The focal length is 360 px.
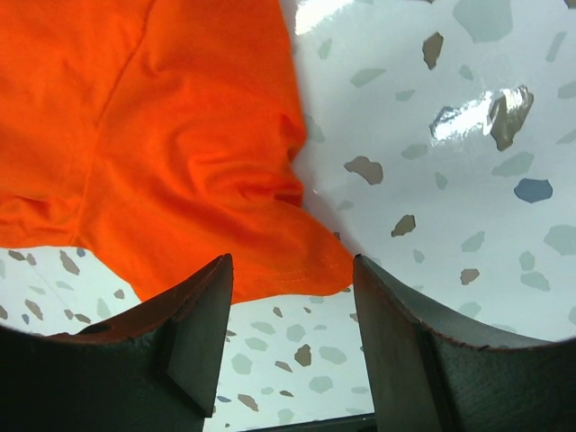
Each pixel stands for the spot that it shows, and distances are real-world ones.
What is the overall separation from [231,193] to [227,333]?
4.39 inches

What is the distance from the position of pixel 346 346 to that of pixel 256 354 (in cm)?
6.5

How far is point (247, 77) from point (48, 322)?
0.267 metres

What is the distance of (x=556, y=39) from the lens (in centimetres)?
13.5

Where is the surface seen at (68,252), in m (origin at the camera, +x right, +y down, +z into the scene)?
(-0.159, 0.022, 0.247)

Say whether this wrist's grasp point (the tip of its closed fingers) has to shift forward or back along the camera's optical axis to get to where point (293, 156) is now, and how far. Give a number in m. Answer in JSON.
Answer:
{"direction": "forward", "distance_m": 0.028}

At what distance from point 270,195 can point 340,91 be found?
2.33 inches

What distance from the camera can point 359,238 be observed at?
0.191m

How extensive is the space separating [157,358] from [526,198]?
0.168 meters

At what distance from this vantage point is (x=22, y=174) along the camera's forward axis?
0.201m

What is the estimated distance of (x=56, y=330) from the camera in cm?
29.0

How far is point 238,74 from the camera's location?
6.30 inches

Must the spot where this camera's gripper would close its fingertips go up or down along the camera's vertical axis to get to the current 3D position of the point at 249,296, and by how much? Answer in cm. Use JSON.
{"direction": "down", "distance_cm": 2.9}

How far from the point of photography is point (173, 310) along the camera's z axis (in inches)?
3.45

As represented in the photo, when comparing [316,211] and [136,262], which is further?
[136,262]

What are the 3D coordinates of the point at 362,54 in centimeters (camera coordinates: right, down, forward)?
(2.9, -7.2, 15.2)

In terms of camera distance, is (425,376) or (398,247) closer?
(425,376)

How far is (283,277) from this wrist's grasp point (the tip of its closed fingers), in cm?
5.5

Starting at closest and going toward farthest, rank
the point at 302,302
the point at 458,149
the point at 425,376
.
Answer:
the point at 425,376
the point at 458,149
the point at 302,302

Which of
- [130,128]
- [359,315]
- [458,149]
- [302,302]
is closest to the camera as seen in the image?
[359,315]

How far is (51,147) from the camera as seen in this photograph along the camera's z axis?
19.9 cm

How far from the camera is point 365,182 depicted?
17.7 centimetres

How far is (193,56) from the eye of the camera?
6.24 inches

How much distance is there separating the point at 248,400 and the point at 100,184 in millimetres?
191

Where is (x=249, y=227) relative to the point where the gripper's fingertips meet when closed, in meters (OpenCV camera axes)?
(-0.024, -0.015, 0.047)

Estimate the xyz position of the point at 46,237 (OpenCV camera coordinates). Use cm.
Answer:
(-16.3, 1.0, 22.9)

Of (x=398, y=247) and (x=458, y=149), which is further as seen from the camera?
(x=398, y=247)
